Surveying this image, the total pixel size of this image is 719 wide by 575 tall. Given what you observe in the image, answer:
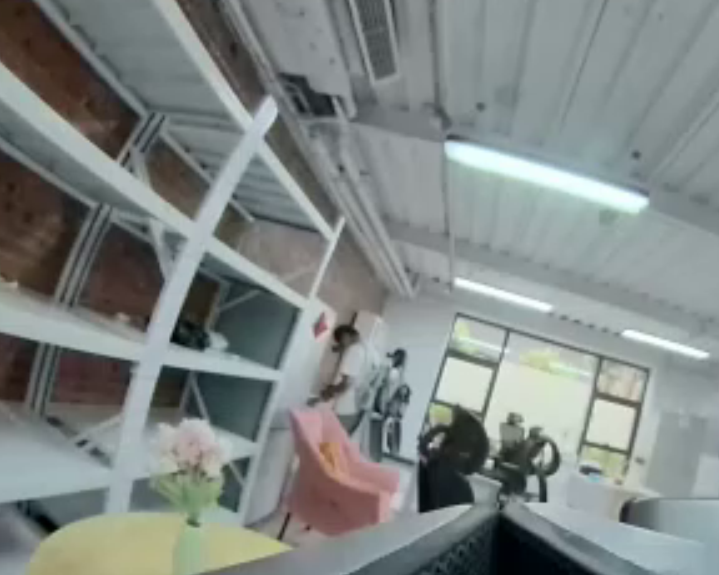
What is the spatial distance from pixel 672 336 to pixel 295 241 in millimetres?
4448

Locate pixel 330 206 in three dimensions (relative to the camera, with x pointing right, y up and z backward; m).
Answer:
(-0.278, 0.751, -3.613)

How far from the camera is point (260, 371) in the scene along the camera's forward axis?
194.9 centimetres

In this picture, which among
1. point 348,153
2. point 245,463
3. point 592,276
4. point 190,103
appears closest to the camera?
point 190,103

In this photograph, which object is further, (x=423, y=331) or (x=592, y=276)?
(x=423, y=331)

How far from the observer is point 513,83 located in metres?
1.863

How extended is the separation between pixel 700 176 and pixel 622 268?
1653mm

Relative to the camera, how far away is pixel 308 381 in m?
2.622

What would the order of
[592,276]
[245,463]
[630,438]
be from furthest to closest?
1. [630,438]
2. [592,276]
3. [245,463]

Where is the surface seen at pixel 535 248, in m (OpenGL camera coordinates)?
(1.757, 0.425, -3.550)

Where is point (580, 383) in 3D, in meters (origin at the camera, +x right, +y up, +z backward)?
(3.053, -1.367, -4.571)

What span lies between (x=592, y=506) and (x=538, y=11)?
11.982 ft

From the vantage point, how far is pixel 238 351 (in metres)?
2.323

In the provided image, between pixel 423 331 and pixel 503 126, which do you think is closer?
pixel 503 126

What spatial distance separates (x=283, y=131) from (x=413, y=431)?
4165mm

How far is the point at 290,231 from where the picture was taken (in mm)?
3115

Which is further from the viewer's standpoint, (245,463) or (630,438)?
(630,438)

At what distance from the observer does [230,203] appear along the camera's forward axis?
2323mm

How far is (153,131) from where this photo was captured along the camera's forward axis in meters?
1.653

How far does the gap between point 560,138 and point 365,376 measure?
223.8 cm

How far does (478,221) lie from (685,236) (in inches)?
75.01

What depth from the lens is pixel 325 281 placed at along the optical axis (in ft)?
12.899

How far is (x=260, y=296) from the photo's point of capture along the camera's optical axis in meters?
2.382
